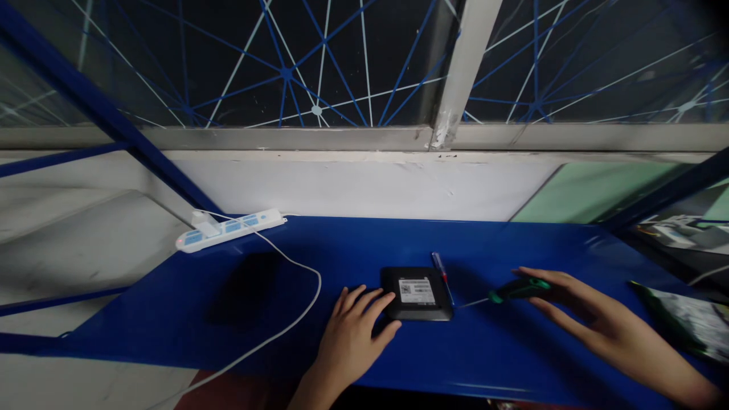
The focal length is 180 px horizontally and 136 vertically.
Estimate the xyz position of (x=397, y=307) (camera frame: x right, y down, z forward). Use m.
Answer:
(0.044, 0.236, 0.303)

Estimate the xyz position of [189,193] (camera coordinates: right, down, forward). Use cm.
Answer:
(-51.4, -3.4, 50.1)

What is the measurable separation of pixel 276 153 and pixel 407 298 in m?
0.510

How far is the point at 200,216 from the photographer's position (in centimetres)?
43.2

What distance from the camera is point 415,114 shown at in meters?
0.404

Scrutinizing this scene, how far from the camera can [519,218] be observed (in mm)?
529

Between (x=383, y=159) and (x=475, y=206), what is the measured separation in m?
0.307

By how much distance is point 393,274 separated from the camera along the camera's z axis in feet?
1.162

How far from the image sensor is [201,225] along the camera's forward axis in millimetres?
428

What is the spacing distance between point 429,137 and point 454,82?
0.129 m

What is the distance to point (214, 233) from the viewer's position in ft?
1.477

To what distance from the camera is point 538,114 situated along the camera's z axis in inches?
16.20

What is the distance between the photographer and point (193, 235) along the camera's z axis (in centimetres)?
46.4

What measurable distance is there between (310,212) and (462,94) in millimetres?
514

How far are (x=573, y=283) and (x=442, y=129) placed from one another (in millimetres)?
400

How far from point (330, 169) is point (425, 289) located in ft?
1.254

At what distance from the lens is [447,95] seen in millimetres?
350

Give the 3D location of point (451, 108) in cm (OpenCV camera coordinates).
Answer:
(16.3, -25.7, 36.8)
